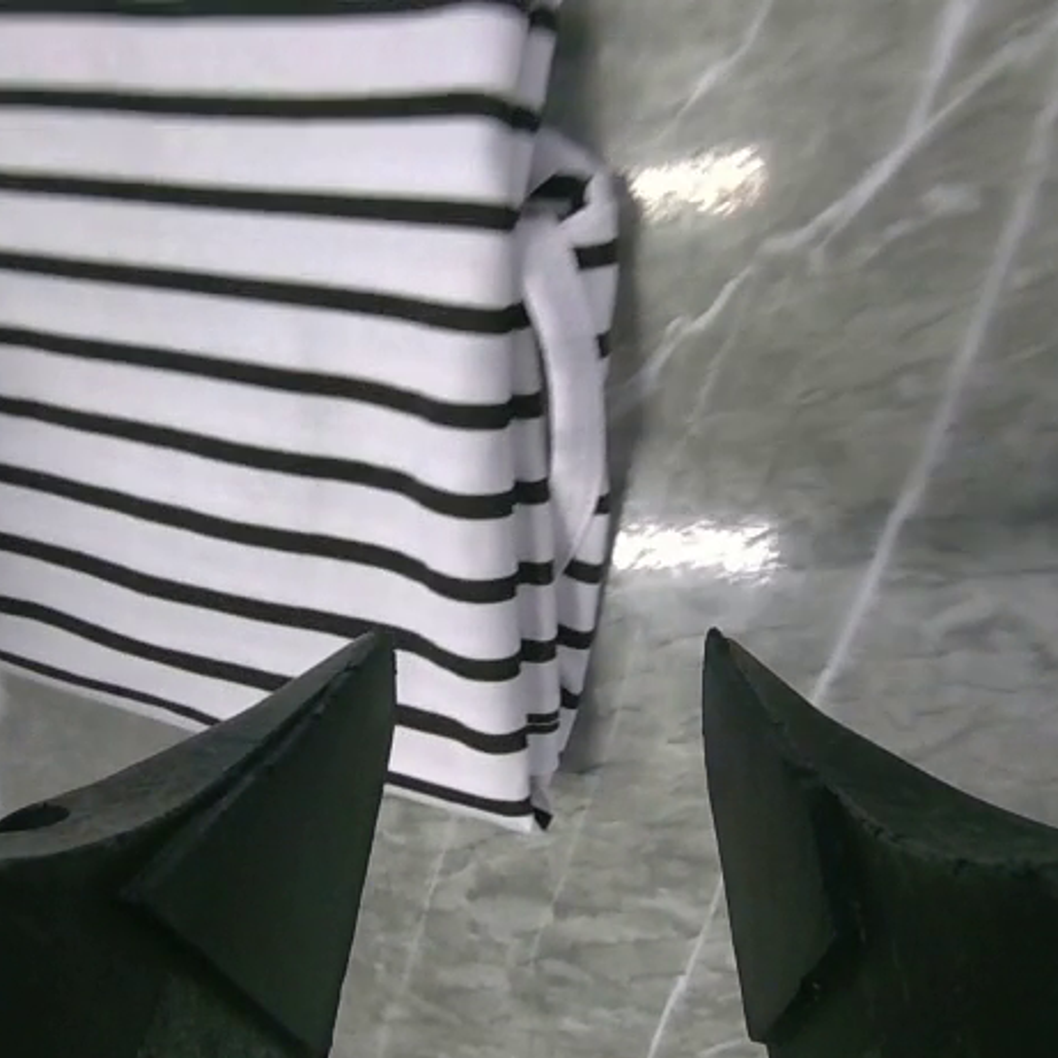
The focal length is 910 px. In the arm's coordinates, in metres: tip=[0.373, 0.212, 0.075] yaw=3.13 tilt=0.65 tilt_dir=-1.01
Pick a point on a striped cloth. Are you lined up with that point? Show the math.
Striped cloth: pixel (232, 281)
Spot straight below the gripper: (660, 544)
Gap right in the image ~ -0.093 m
Gap up in the image ~ 0.057 m
Image right, in the arm's axes = (cos(yaw), sin(yaw)) = (cos(3.13), sin(3.13)) = (-1.000, 0.012)
Image up, in the arm's axes = (-sin(yaw), cos(yaw)) = (-0.012, -1.000)
Move = gap right * image right + gap up * image up = -0.093 * (-1.000, 0.012) + 0.057 * (-0.012, -1.000) = (0.092, -0.058) m
Goal = tip + move = (0.373, 0.212) + (0.092, -0.058) = (0.465, 0.154) m
Length of the move = sqrt(0.092**2 + (-0.058)**2) = 0.109 m
Lined up (within 0.02 m)? 0.109 >= 0.02, so no
